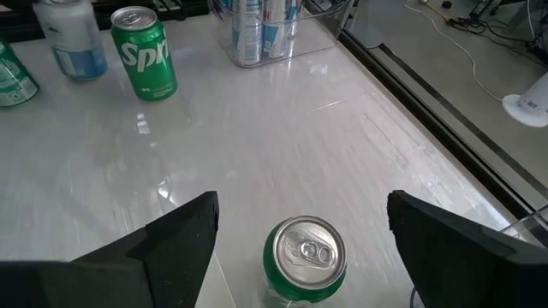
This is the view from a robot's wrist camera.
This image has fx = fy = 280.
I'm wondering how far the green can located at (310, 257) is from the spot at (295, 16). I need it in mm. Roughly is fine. 440
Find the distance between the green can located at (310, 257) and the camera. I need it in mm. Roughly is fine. 202
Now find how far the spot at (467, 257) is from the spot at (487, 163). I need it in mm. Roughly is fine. 448
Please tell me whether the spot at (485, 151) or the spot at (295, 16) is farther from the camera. spot at (485, 151)
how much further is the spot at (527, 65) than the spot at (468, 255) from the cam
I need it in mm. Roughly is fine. 2295
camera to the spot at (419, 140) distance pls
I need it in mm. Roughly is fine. 453
